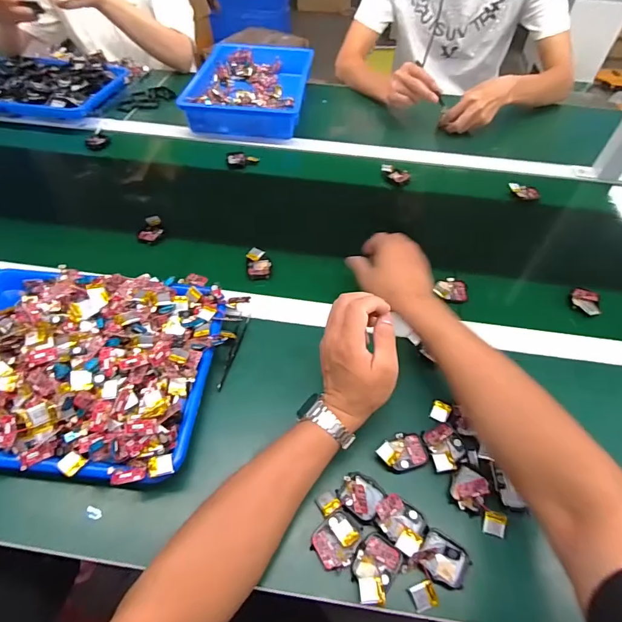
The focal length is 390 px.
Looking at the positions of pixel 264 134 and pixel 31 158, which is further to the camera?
pixel 31 158

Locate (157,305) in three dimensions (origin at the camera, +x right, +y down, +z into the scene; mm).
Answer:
(-191, -6, 486)

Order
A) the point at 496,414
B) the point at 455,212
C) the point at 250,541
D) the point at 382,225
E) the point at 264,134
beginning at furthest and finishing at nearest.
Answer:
1. the point at 382,225
2. the point at 455,212
3. the point at 264,134
4. the point at 496,414
5. the point at 250,541

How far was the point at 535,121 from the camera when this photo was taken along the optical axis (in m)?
1.000

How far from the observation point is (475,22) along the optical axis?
92.1 cm

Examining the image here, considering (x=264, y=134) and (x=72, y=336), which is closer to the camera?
(x=72, y=336)

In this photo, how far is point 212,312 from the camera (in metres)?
0.497

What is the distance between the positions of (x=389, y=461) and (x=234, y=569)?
0.593 feet

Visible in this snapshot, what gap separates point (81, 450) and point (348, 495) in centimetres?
27.0

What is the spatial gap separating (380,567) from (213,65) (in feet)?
3.497

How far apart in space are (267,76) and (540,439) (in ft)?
3.188

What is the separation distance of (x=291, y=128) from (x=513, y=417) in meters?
0.685

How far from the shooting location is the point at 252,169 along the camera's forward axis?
765 millimetres

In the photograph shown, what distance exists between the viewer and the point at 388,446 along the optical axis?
1.384 feet

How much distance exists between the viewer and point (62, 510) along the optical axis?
0.393 meters

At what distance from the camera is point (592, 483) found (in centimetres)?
29.9

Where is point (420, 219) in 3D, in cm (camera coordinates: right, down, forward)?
(35.8, -29.7, 127.6)

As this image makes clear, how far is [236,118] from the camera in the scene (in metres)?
0.795

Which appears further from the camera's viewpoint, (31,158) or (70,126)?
(31,158)

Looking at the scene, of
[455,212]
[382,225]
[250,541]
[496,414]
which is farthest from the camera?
[382,225]

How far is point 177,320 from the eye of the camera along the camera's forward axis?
48.9cm

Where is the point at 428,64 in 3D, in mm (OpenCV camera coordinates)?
(303, -635, 1009)

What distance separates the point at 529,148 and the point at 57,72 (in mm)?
1169
